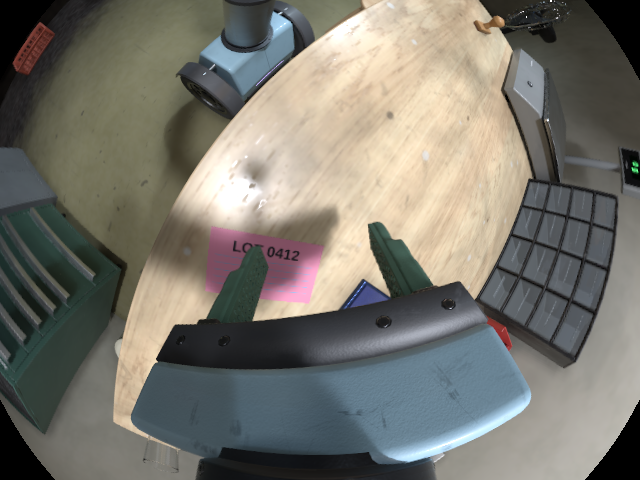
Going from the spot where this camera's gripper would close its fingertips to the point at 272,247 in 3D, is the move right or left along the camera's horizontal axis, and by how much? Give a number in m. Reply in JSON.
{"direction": "left", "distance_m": 0.048}

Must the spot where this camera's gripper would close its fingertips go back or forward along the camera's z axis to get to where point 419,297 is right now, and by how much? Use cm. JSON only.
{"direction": "back", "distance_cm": 9.2}

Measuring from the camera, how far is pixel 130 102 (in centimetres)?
66.1

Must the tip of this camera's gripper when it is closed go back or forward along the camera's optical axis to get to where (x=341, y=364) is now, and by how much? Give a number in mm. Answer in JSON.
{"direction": "back", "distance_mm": 106}

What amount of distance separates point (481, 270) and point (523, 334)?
0.191 meters

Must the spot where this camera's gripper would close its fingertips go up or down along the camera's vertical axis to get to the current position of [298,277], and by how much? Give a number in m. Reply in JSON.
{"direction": "down", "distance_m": 0.039}

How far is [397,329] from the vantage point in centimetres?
5.2

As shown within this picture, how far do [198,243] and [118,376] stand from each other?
31.4 centimetres

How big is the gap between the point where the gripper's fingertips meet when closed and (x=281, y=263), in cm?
9.6

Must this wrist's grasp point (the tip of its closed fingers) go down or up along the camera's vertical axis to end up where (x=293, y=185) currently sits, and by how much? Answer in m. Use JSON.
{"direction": "up", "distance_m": 0.062}

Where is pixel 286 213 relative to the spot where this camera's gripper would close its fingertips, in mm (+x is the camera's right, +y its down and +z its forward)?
(-32, -33, 73)

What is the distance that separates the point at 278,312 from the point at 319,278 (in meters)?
0.067

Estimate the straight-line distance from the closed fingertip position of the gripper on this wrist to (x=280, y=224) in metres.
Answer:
0.086

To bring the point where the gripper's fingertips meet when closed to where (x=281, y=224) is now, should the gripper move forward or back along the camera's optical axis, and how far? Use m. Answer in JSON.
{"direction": "forward", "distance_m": 0.074}

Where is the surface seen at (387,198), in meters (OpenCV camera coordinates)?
(0.085, -0.052, 0.258)

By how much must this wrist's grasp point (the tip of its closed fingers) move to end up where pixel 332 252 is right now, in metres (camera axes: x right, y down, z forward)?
(0.018, 0.010, 0.101)

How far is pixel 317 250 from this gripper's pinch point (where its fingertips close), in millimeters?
94

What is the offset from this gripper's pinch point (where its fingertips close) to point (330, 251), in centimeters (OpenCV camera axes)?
(1.5, 0.9, 10.0)

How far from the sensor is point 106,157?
0.694 metres

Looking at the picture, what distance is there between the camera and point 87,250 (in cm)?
62.3
